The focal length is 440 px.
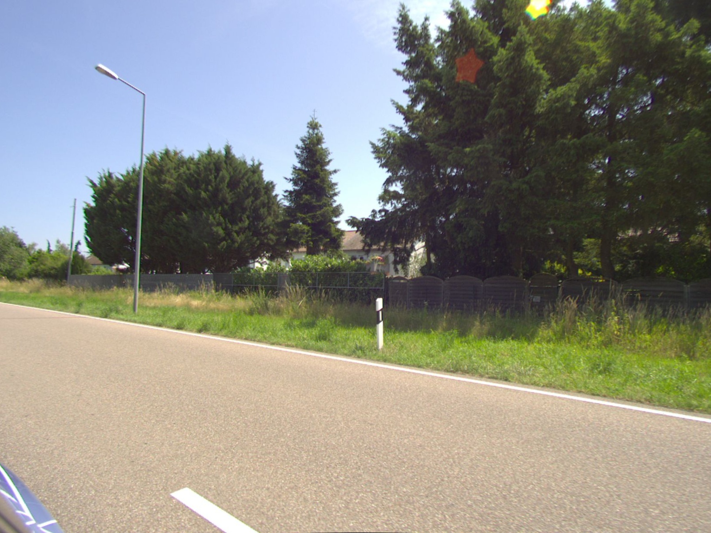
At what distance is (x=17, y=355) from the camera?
27.8ft

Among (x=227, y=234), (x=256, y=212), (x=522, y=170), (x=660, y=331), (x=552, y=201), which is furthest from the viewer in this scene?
(x=256, y=212)

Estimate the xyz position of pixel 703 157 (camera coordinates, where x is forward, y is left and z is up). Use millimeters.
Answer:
(10486, -8344, 2529)

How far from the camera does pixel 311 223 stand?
3024 cm

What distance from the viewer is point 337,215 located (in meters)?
30.7

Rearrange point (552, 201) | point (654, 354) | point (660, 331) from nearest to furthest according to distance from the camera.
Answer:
point (654, 354) < point (660, 331) < point (552, 201)

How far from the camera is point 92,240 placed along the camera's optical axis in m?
38.0

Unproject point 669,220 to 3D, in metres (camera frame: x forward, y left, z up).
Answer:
(15.74, -11.28, 1.61)

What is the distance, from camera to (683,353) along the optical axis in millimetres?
7957

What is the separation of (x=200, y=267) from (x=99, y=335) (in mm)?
20146

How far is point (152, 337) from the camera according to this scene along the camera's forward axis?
11.2 m

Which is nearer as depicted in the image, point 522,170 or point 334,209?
point 522,170

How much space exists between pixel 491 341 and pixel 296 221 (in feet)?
74.1

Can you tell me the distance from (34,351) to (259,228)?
23027mm

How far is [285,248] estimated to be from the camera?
103ft

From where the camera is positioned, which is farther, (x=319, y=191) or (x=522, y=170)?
(x=319, y=191)

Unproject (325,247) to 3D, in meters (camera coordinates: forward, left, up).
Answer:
(31.87, 2.13, 1.33)

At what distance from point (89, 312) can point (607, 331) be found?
20.6 m

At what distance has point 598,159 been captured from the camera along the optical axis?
1213 centimetres

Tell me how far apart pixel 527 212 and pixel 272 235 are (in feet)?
83.8

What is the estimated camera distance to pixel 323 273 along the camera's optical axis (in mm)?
24331

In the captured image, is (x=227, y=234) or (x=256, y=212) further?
(x=256, y=212)

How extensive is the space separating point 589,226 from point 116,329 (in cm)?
1404
